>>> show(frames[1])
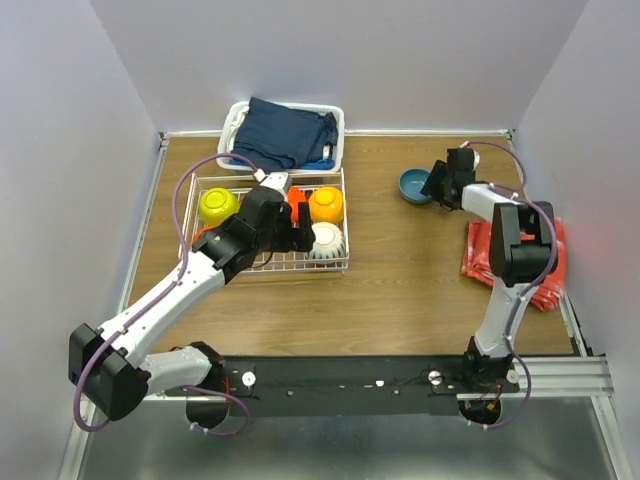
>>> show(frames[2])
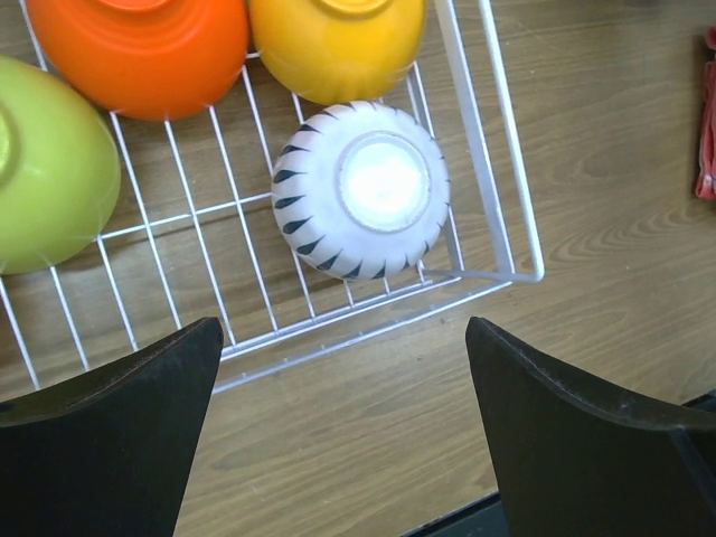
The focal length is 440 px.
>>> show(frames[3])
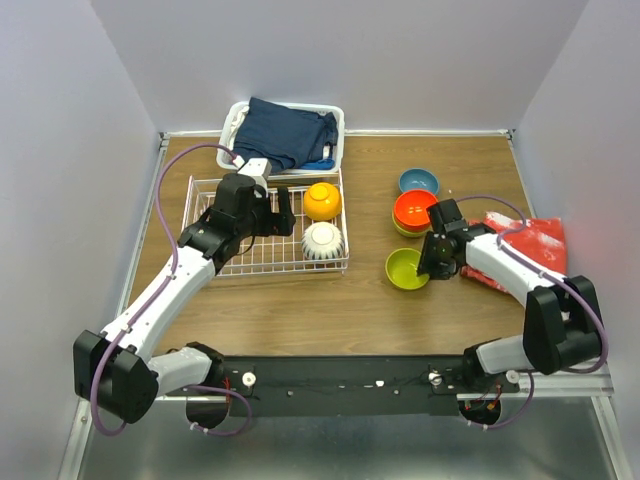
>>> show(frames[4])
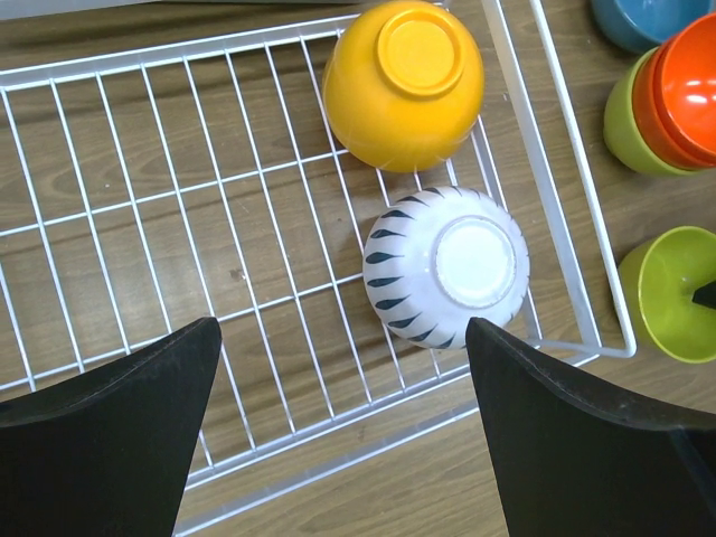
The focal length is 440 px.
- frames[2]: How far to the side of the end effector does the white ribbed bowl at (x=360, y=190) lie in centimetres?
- Approximately 0.6 cm right.
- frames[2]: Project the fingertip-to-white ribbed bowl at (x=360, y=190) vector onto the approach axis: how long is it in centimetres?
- 10.2 cm or so.
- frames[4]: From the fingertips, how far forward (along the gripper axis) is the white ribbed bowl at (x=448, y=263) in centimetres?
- 8.8 cm or so.
